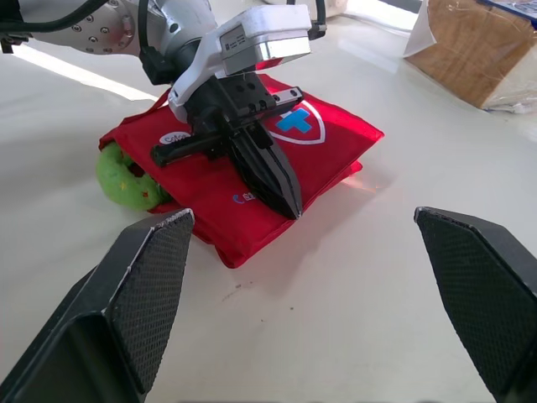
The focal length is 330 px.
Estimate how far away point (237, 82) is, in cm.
22.3
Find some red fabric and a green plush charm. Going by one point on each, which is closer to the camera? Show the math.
Red fabric: pixel (236, 222), depth ~ 20.7 cm
Green plush charm: pixel (135, 192), depth ~ 23.6 cm
Compare the depths: 20.7 < 23.6
Answer: red fabric
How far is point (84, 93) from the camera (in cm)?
35.1
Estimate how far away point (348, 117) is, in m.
0.282
